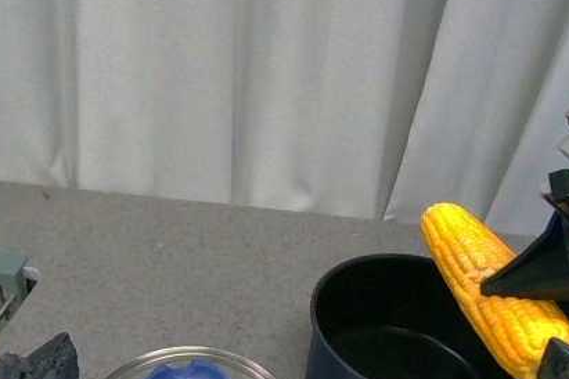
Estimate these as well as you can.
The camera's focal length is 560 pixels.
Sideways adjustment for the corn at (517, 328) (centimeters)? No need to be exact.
Right: 14 centimetres
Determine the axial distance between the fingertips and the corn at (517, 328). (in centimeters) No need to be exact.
About 17 centimetres
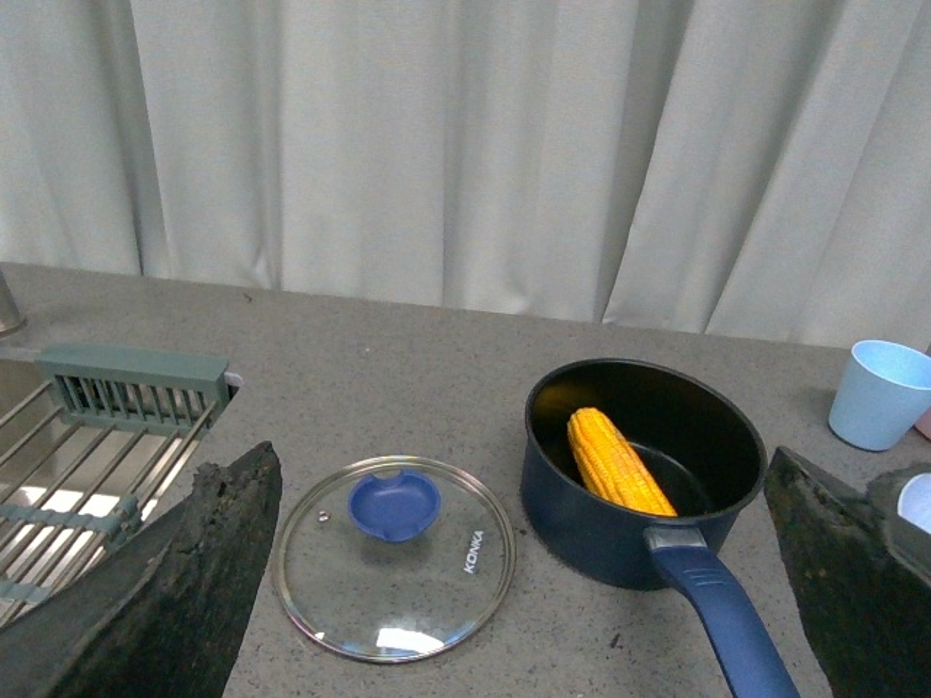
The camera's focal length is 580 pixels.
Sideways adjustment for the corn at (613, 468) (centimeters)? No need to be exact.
Right: 9 centimetres
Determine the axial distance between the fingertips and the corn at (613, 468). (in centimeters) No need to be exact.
About 24 centimetres
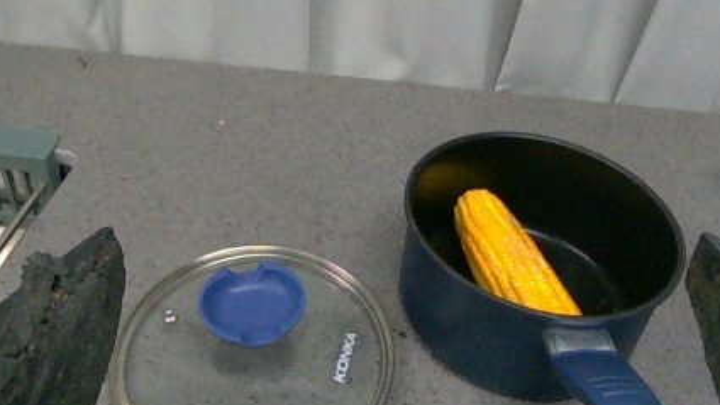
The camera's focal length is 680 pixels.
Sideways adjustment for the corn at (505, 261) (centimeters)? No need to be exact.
Right: 9 centimetres
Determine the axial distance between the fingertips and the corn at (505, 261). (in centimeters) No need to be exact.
About 24 centimetres
